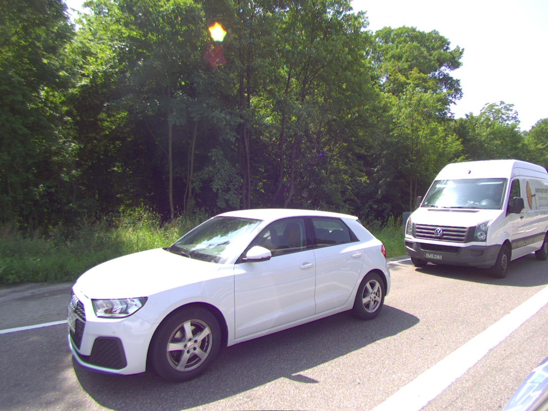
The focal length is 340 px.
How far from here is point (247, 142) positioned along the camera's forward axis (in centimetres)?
1904

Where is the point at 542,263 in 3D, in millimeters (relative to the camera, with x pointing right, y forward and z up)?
(6862, 8774, -1419)

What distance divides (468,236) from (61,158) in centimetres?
1199

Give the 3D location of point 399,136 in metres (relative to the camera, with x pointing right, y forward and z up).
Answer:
(11.81, 32.15, 6.32)

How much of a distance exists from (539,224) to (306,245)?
23.4 ft

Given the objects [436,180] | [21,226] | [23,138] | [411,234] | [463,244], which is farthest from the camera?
[21,226]

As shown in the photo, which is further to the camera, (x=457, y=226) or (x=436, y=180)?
(x=436, y=180)

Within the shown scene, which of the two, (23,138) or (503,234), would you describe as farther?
(23,138)

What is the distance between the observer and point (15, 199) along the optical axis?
10495mm

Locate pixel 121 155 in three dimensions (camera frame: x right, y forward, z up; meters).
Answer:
(-6.64, 14.72, 2.10)

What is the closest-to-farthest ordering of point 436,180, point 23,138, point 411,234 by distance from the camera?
1. point 411,234
2. point 436,180
3. point 23,138

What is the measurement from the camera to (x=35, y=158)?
38.1 feet

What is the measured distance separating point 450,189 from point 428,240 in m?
2.21

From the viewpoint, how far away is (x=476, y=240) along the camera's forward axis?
679 centimetres

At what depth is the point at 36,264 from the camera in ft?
21.4

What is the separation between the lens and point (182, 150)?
17979 millimetres

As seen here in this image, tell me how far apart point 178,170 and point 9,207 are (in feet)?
20.1

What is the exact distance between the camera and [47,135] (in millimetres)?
10883

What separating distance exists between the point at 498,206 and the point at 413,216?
1.68m

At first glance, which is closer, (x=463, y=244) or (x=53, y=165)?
(x=463, y=244)

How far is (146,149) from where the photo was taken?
55.8ft

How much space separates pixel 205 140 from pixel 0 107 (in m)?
8.52

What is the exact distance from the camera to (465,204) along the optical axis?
7.60 metres
